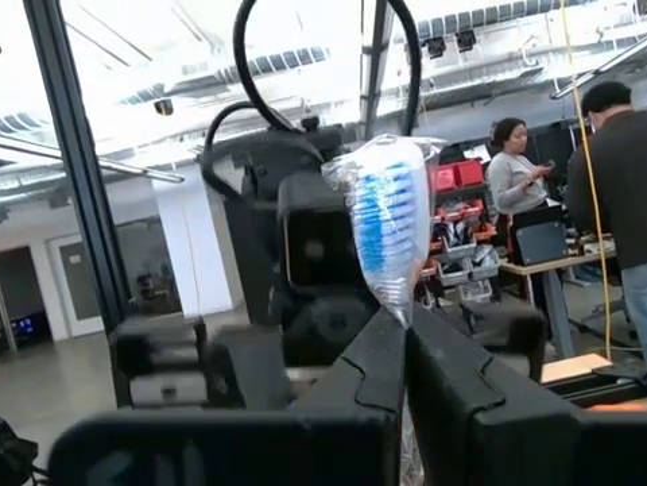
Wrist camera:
Out of the surface at (618, 213) and the surface at (8, 128), which is closer in? the surface at (618, 213)
Estimate how far the surface at (500, 381) lies from the surface at (8, 128) in the physical scene. Answer in feet. 15.4 feet
Find the real distance, not the image one, between the surface at (124, 207) and the surface at (588, 285). Answer in feet. 15.5 feet
Find the distance between the surface at (178, 68) and the surface at (99, 85). Answer in feet. 2.1 feet
